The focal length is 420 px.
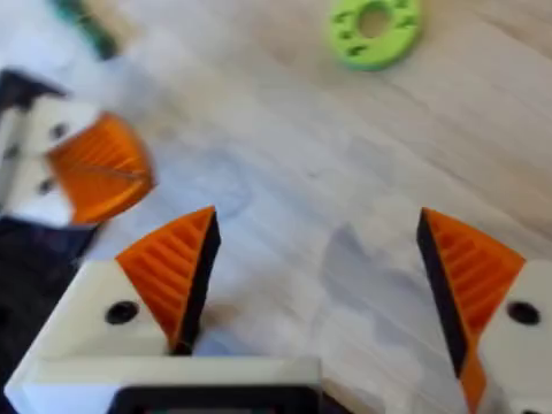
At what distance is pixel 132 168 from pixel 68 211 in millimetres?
53

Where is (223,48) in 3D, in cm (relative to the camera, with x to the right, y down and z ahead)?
(-5.7, -17.6, 47.0)

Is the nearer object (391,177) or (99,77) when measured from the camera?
(391,177)

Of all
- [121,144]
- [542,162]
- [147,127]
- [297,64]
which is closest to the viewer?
[121,144]

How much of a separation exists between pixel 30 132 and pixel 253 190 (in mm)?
209

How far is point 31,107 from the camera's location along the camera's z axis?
317mm

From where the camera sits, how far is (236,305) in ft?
1.506

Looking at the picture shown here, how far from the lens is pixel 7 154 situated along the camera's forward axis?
0.305 metres

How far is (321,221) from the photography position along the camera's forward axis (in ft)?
1.414

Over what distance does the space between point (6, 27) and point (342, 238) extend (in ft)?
1.677

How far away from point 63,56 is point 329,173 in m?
0.365

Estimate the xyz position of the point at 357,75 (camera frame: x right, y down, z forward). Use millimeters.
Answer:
(83, -135, 422)

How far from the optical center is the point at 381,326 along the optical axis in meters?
0.412

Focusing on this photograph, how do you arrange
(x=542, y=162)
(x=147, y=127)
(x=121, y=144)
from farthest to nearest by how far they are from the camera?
(x=147, y=127) > (x=542, y=162) > (x=121, y=144)

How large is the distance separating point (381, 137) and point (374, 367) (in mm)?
230

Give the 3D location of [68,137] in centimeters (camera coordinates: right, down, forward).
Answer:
(-14.3, -4.8, 30.4)

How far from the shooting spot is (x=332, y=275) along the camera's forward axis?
42.7 cm

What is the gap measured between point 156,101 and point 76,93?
0.367ft

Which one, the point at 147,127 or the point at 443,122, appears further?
the point at 147,127

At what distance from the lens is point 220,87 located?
47.0 cm

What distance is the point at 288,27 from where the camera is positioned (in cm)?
44.7

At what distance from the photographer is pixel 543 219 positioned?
0.366 metres

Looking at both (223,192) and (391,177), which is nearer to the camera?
(391,177)
